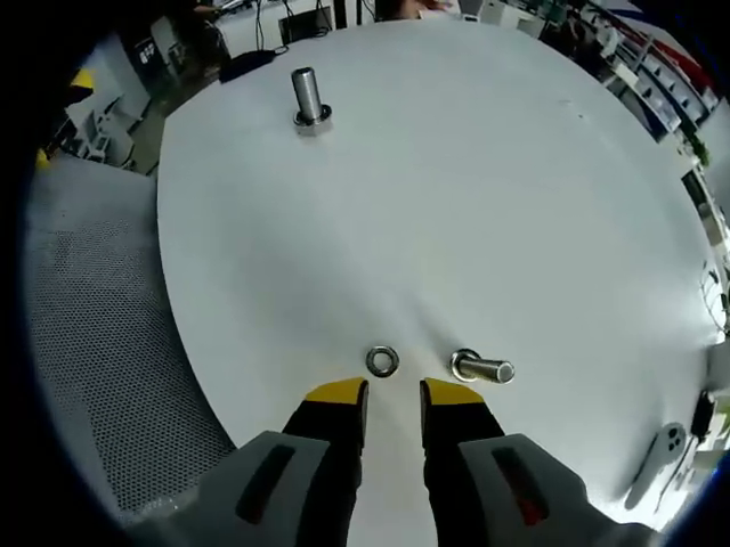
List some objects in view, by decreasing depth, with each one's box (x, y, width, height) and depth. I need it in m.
metal ring nut: [294, 104, 38, 33], 0.186 m
silver metal bolt: [291, 67, 32, 56], 0.138 m
metal ring nut: [366, 346, 33, 32], 0.137 m
metal ring nut: [449, 349, 31, 34], 0.136 m
silver metal bolt: [451, 349, 63, 35], 0.119 m

